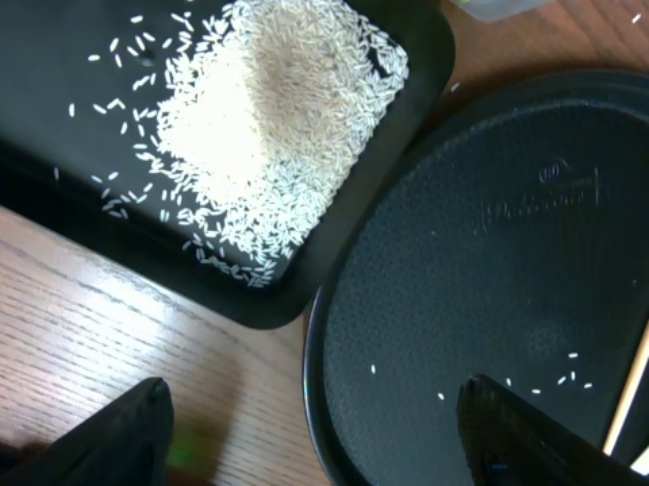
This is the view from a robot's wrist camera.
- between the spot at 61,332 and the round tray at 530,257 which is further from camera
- the round tray at 530,257
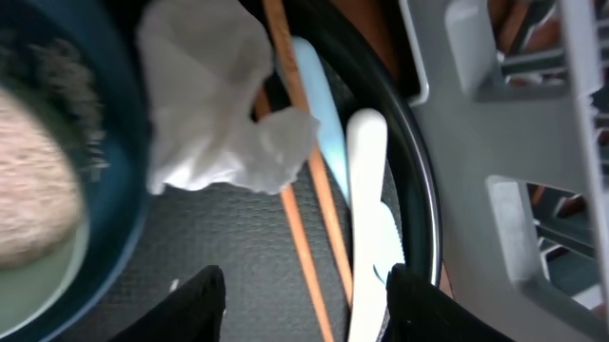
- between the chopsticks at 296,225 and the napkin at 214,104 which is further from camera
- the chopsticks
